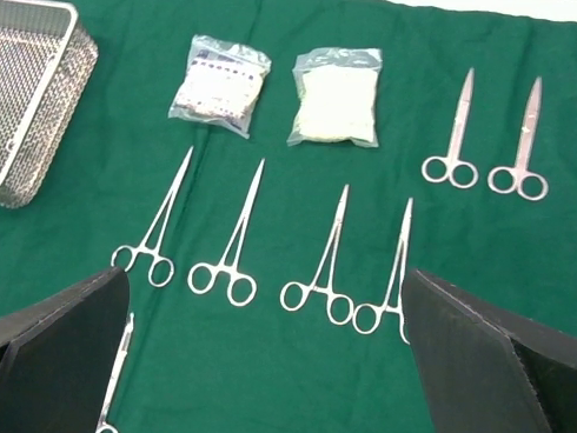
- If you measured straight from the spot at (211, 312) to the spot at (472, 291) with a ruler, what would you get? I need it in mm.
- About 250 millimetres.
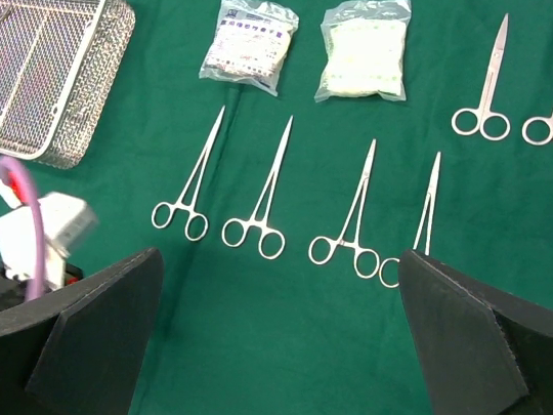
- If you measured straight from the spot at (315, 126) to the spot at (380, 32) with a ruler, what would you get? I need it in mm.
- About 119 millimetres.
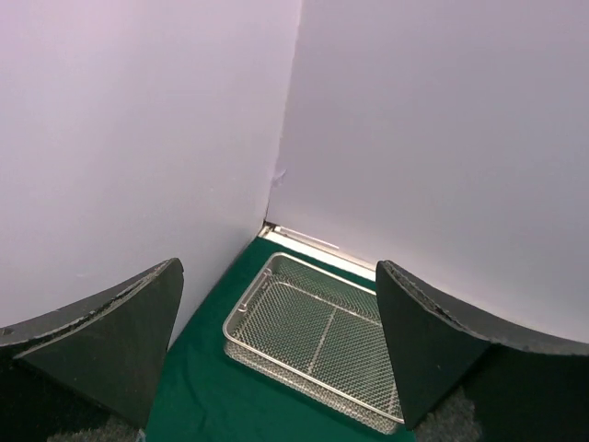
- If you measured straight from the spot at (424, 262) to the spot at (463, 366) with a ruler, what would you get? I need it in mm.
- About 867 millimetres.
